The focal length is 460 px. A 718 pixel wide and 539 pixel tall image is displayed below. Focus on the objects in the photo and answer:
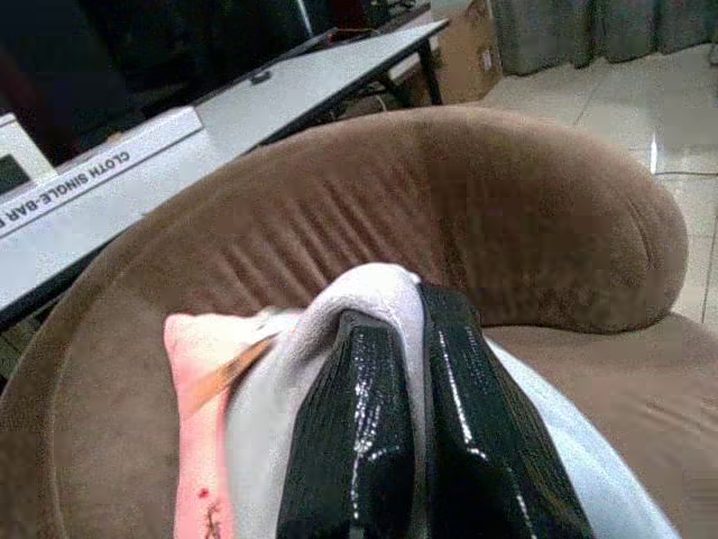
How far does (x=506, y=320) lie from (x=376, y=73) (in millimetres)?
611

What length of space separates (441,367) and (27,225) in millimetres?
1066

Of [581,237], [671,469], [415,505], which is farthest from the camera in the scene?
[581,237]

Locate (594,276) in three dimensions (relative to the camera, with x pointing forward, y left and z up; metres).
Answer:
(0.591, -0.300, -0.008)

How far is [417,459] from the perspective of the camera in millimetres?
68

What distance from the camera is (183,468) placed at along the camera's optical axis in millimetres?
449

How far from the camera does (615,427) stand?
503 millimetres

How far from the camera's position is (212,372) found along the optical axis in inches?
19.87

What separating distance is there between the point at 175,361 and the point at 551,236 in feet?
1.614

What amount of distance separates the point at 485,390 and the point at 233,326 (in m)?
0.512

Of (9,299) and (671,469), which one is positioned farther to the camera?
(9,299)

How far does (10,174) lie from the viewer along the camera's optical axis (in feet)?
3.767

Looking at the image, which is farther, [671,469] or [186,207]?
[186,207]

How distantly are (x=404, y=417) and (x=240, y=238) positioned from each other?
0.587m

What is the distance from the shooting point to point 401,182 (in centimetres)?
66.0

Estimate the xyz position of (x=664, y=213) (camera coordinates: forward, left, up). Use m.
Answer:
(0.539, -0.357, 0.067)

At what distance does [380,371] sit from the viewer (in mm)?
69

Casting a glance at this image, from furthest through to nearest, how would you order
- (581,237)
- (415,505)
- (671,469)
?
(581,237) → (671,469) → (415,505)

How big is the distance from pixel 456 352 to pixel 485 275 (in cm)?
61.7

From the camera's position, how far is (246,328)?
1.788 feet

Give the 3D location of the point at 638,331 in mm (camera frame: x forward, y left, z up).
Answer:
(609, -369, -82)

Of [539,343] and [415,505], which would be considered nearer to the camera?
[415,505]

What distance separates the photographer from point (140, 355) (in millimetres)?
523
